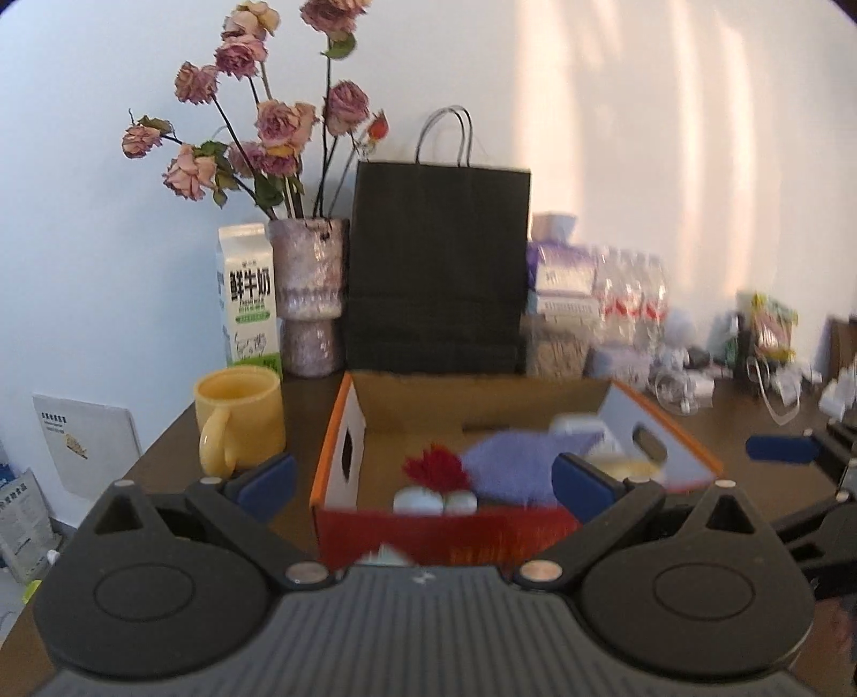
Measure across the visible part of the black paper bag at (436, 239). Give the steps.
Physical size ≈ 25.0 cm
Edge pixels: (351, 234), (525, 246)
Size in the image = sqrt((525 - 351)^2 + (246 - 234)^2) = 174 px
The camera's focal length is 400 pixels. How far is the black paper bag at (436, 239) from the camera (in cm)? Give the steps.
Distance from the camera = focal length * physical size / size in the image = 400 * 25.0 / 174 = 57.5 cm
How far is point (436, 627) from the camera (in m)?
0.047
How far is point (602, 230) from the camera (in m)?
0.657
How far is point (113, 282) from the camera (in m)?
0.651
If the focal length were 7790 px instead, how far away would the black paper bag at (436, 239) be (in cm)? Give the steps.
Distance from the camera = focal length * physical size / size in the image = 7790 * 25.0 / 174 = 1119.3 cm
